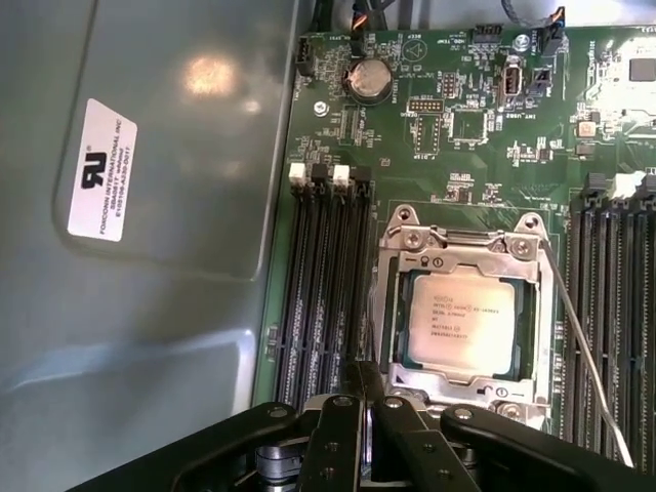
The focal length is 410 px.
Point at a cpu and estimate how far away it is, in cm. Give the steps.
Pixel: (461, 323)
Edges: (456, 374), (468, 267)
Size in pixels = √((468 − 456)² + (374 − 267)²) = 108 px
Actual size ≈ 4.5 cm
Depth = focal length × actual size / size in pixels = 410 × 4.5 / 108 = 17.1 cm
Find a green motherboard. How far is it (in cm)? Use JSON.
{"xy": [461, 133], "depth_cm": 19.0}
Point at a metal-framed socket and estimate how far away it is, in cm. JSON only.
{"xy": [406, 308], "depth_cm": 17.7}
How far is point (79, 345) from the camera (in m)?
0.091
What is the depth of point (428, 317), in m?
0.173
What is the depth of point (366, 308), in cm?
18.5
